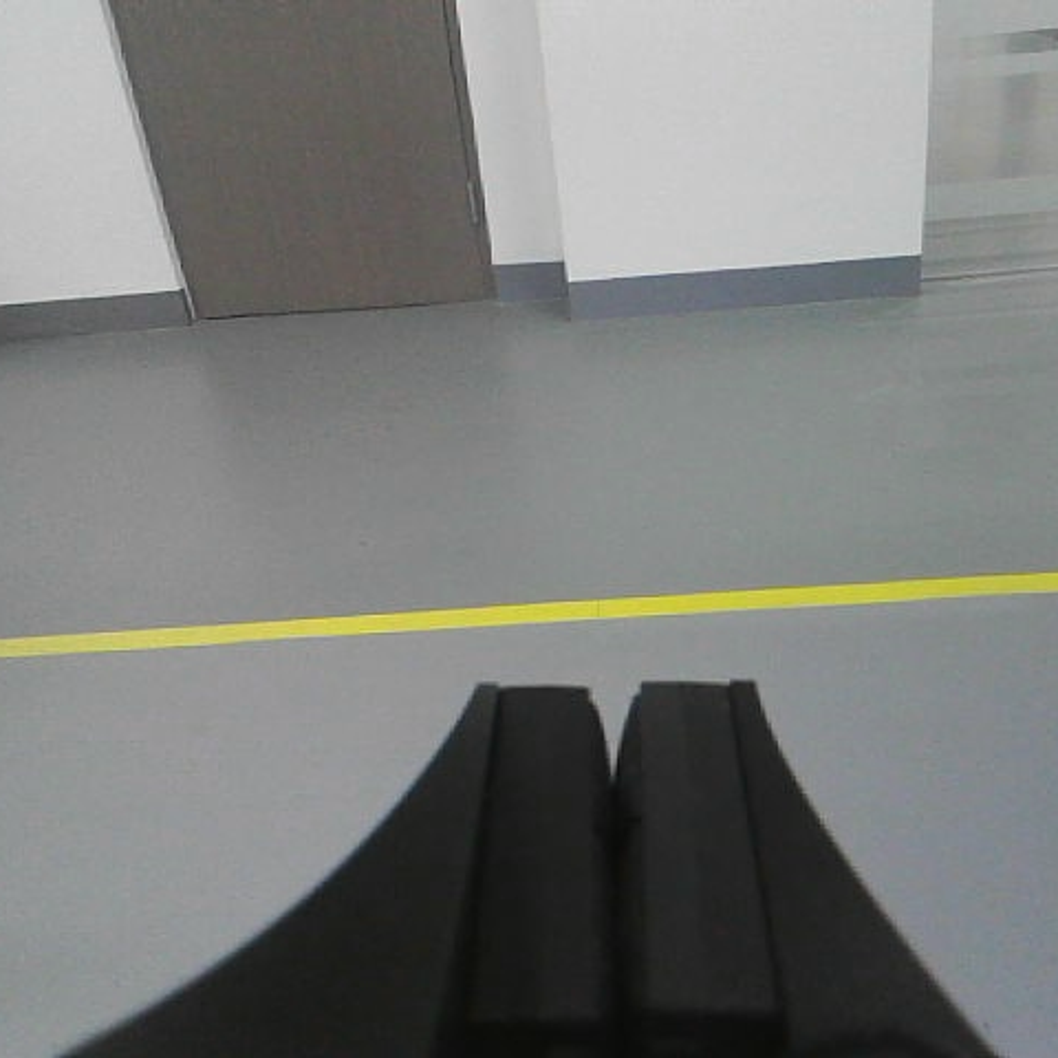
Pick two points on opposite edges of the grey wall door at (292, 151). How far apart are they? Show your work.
True size ≈ 89.6 cm
Endpoints: (152, 161), (473, 139)
Size in the image = √((473 - 152)² + (161 - 139)²) = 322 px
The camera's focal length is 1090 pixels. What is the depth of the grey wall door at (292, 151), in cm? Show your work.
Depth = focal length × true size / size in the image = 1090 × 89.6 / 322 = 303.3 cm
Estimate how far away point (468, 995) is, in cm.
8.7
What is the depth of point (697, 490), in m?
2.044
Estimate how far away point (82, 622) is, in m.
1.820
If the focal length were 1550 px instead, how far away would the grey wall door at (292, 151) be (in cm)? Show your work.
Depth = focal length × true size / size in the image = 1550 × 89.6 / 322 = 431.3 cm
